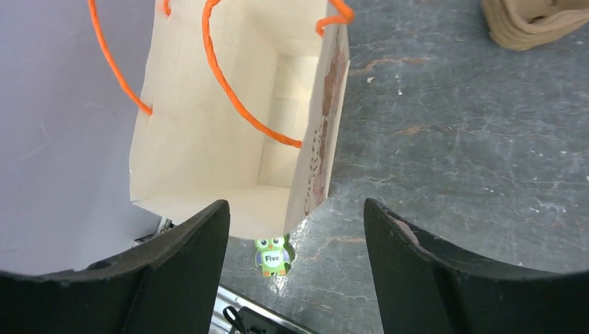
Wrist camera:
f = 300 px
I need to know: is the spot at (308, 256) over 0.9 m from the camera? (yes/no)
No.
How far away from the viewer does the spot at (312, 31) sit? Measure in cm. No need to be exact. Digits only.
39
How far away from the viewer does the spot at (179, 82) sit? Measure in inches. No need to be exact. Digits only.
9
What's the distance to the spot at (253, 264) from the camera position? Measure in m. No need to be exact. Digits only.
0.47
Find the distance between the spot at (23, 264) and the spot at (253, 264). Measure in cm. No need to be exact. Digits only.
28
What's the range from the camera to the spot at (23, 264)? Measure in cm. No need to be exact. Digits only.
33
